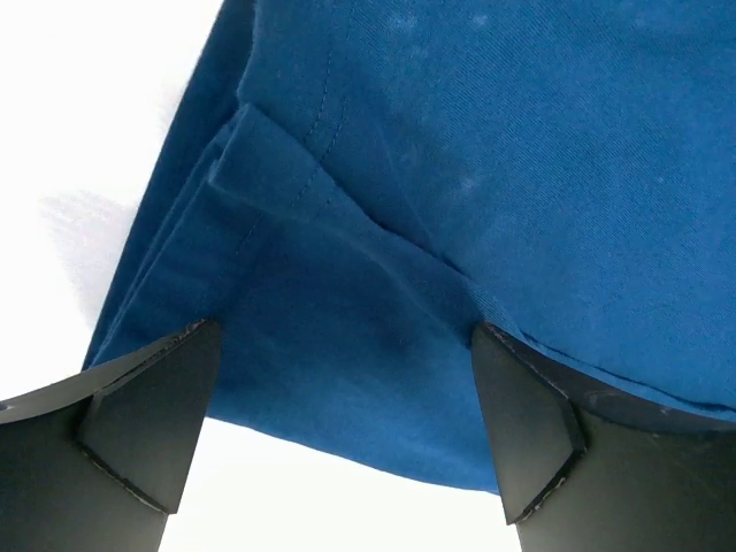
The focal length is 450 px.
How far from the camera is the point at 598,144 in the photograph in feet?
0.441

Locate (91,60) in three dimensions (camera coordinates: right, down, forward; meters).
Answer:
(-0.067, -0.055, 0.112)

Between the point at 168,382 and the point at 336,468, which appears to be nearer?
the point at 168,382

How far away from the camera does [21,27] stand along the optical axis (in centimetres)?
10.6

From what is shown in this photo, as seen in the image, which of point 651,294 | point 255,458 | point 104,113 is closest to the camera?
point 104,113

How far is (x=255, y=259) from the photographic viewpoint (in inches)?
5.53

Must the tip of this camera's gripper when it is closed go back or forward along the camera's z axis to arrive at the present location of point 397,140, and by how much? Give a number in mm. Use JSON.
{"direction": "back", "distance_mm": 23}

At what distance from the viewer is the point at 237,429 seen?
0.636ft

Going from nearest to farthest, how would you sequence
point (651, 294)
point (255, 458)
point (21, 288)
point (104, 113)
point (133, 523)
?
point (133, 523) < point (104, 113) < point (21, 288) < point (651, 294) < point (255, 458)

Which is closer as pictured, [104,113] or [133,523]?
[133,523]

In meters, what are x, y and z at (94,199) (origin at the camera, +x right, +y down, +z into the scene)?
(-0.077, -0.024, 0.131)

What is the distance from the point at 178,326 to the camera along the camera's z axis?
0.482 feet

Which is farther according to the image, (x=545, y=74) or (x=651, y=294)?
(x=651, y=294)

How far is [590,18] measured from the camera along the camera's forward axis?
0.116m

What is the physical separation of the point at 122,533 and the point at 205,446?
0.109 metres

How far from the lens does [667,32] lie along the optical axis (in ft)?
0.390

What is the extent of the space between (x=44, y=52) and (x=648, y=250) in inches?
7.44

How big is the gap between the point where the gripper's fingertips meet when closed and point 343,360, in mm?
18

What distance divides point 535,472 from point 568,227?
84 millimetres

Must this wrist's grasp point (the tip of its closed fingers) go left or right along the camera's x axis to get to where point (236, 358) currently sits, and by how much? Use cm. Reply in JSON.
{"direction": "left", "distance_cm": 3.8}

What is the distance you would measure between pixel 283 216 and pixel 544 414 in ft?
0.277

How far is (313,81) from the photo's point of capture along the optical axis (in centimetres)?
11.3

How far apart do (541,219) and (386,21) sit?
0.248 ft

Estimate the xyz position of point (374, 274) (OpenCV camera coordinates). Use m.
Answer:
(0.005, -0.002, 0.149)

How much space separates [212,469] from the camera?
0.207 metres

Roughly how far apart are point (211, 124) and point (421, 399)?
0.121 m

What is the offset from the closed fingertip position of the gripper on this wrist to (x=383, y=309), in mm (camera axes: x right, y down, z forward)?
(14, -7, 7)
